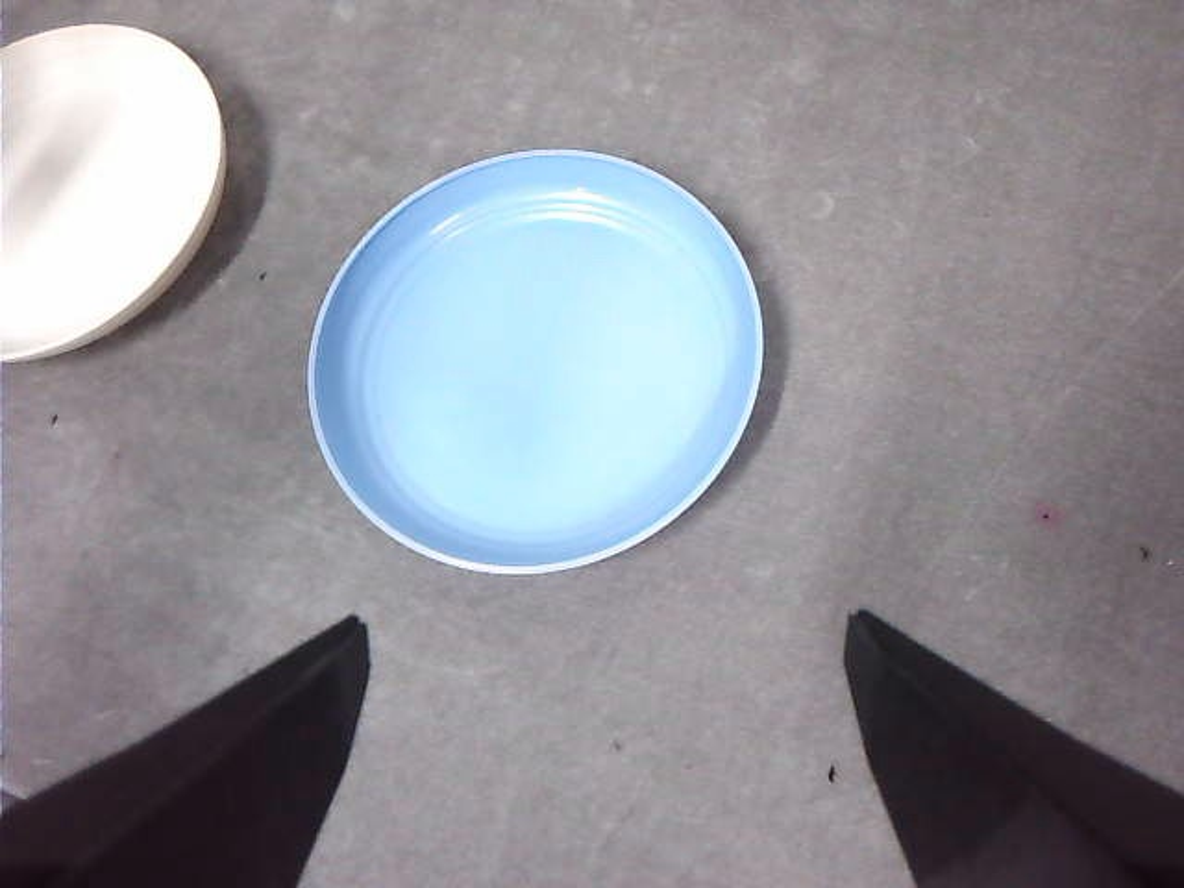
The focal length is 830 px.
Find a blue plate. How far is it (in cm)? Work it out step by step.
Location: (537, 356)
Edges: (309, 362), (759, 362)
Apparent span = 759 - 309 = 450 px
Physical span ≈ 19.5 cm
Distance from the camera = focal length · physical span / apparent span = 830 · 19.5 / 450 = 36.0 cm
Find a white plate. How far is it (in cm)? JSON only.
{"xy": [113, 121], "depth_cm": 46.8}
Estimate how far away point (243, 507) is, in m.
0.382
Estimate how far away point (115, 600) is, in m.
0.375
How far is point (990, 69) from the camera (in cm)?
40.5
